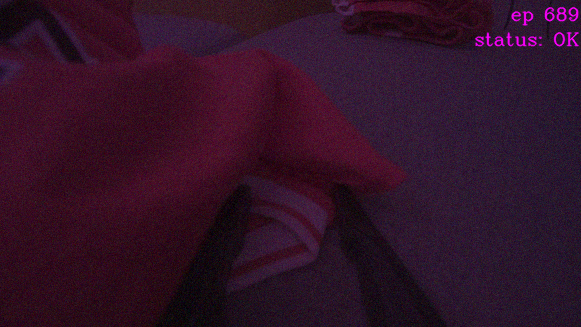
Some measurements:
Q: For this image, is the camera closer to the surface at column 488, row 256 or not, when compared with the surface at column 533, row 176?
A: Yes.
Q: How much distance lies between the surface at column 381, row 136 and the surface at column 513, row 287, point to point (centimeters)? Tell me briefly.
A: I get 7.9 cm.
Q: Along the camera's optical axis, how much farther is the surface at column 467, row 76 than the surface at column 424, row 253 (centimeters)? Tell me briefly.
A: It's 9.5 cm farther away.
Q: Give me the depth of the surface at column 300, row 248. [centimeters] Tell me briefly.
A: Roughly 7.7 cm from the viewpoint.
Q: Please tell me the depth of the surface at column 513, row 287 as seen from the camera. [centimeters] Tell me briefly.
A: Approximately 6.8 cm.
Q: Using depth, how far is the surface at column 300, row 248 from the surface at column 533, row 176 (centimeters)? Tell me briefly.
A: approx 11.9 cm
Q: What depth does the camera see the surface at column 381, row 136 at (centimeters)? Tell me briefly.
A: The depth is 11.8 cm.
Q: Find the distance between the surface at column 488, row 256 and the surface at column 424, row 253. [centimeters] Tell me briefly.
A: Roughly 2.4 cm.
